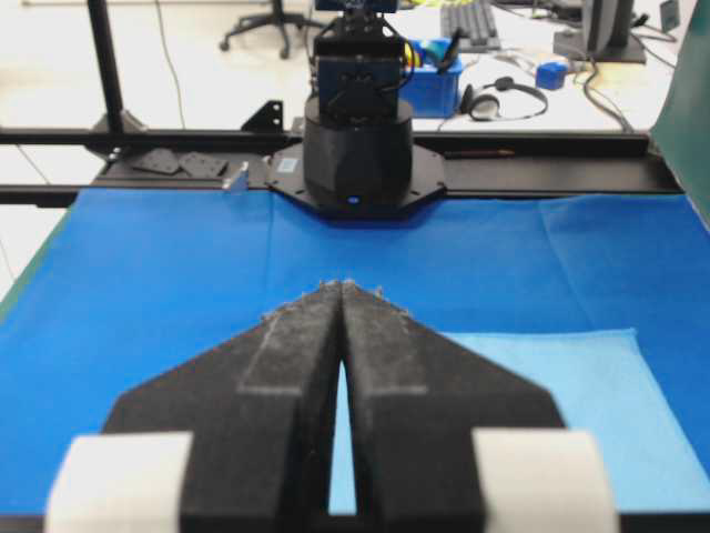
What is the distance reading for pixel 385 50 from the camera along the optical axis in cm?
63.9

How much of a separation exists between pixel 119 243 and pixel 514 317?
38.9cm

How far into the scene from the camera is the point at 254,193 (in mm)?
798

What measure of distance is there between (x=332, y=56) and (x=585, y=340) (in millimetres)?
326

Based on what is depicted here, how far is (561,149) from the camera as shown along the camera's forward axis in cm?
85.7

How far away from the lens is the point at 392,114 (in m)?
0.675

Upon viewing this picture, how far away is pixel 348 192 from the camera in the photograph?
0.720 m

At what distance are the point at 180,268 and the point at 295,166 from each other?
0.628 ft

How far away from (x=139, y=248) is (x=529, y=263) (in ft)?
1.230

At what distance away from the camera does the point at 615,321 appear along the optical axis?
0.598 meters

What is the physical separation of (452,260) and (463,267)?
16mm

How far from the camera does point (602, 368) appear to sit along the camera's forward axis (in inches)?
21.81

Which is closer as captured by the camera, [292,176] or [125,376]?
[125,376]

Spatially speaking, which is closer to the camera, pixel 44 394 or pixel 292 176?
pixel 44 394

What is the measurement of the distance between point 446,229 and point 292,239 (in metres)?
0.155

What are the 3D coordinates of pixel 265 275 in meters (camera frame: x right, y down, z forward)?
(-0.077, -0.001, 0.657)

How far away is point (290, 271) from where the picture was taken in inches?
26.18

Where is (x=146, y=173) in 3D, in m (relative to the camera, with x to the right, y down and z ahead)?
(-0.234, -0.119, 0.830)

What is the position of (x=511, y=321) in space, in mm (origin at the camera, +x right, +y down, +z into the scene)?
(133, 37, 597)

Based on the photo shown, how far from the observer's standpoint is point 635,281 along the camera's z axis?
643mm

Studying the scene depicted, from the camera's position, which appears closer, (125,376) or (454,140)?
(125,376)
